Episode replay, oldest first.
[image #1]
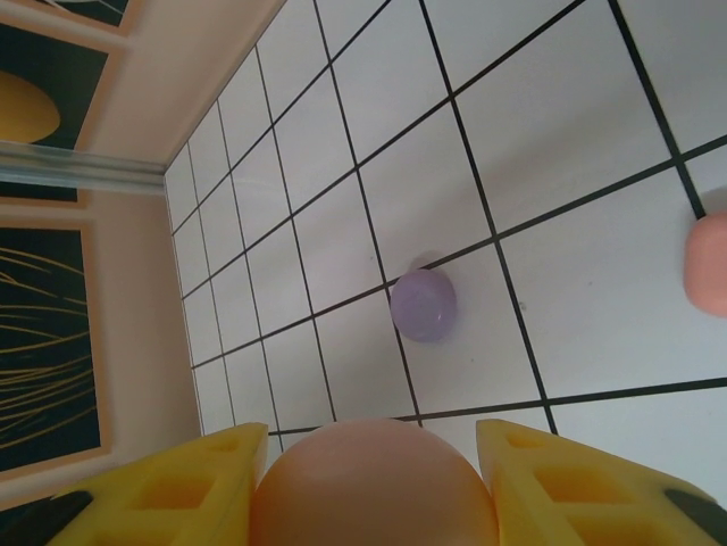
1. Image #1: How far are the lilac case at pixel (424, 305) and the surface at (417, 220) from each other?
0.064 metres
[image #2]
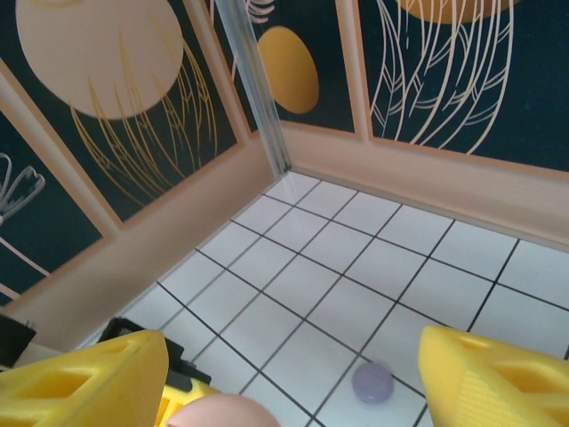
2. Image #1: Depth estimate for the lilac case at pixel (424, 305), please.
0.296 metres
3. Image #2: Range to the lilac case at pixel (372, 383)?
0.425 metres
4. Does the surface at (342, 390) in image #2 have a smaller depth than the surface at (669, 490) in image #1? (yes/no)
no
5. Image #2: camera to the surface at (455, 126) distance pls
0.543 metres
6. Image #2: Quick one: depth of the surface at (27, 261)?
0.580 metres
